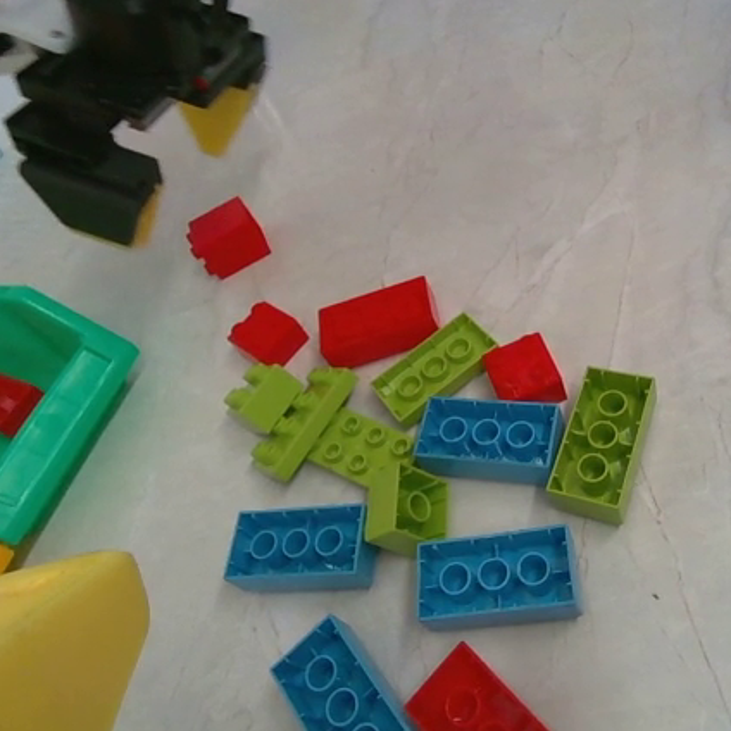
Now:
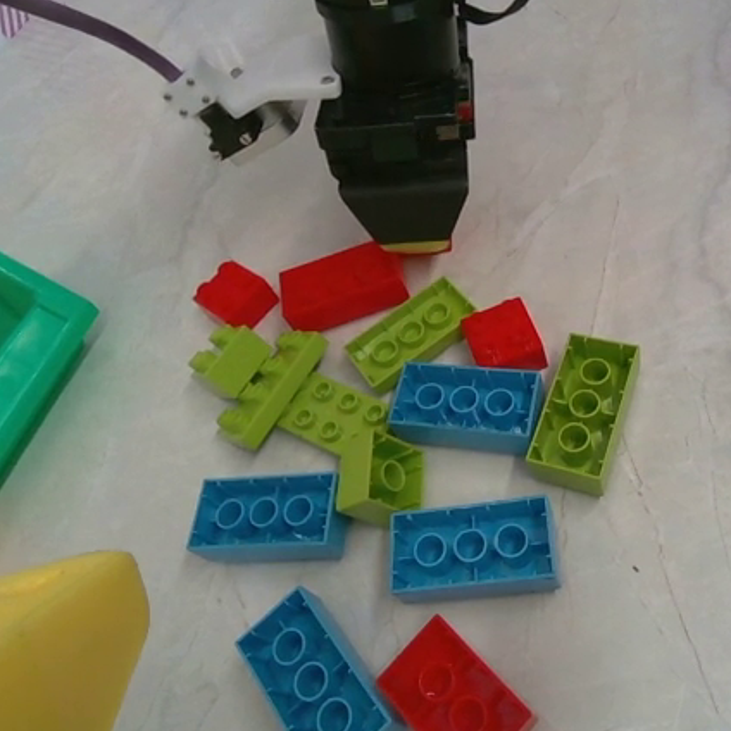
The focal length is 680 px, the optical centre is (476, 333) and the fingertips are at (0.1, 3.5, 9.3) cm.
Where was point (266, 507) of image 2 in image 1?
[298, 538]
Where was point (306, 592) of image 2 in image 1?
[336, 620]
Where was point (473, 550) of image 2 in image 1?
[496, 579]
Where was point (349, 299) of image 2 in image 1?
[382, 335]
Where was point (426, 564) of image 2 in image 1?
[452, 592]
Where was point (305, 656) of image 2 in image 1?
[336, 682]
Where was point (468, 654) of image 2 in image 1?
[493, 680]
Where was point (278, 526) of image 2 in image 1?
[309, 557]
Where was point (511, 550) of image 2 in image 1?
[533, 578]
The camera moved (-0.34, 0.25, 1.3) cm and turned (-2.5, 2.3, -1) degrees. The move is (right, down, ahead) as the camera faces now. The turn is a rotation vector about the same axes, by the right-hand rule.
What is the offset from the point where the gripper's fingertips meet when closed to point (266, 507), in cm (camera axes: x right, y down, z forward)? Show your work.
In image 1: (298, 538)
Lens distortion: small
Without the rotation = (298, 538) rotated by (2.5, -2.3, 1) degrees = (268, 505)
Disparity in x = 268 - 266 = 2 px, too small to triangulate
Depth ~ 29.1 cm
Right of the camera = (x - centre x) * depth / focal length = (266 - 476) * 29.1 / 680 = -9.0 cm
Down from the camera = (y - centre y) * depth / focal length = (507 - 333) * 29.1 / 680 = 7.4 cm
Offset = (right, down, depth) - fingertips = (-9.0, 7.4, 29.1) - (0.1, 3.5, 9.3) = (-9.1, 3.9, 19.8) cm
Is that point where the fingertips would close? no
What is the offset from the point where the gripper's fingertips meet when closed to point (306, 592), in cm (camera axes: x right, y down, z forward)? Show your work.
In image 1: (336, 620)
Lens distortion: small
Without the rotation = (336, 620) rotated by (2.5, -2.3, 1) degrees = (305, 585)
Disparity in y = 585 - 592 = -7 px, too small to triangulate
Depth ~ 26.2 cm
Right of the camera = (x - centre x) * depth / focal length = (306 - 476) * 26.2 / 680 = -6.5 cm
Down from the camera = (y - centre y) * depth / focal length = (592 - 333) * 26.2 / 680 = 10.0 cm
Offset = (right, down, depth) - fingertips = (-6.5, 10.0, 26.2) - (0.1, 3.5, 9.3) = (-6.6, 6.5, 16.9) cm
Is that point where the fingertips would close? no
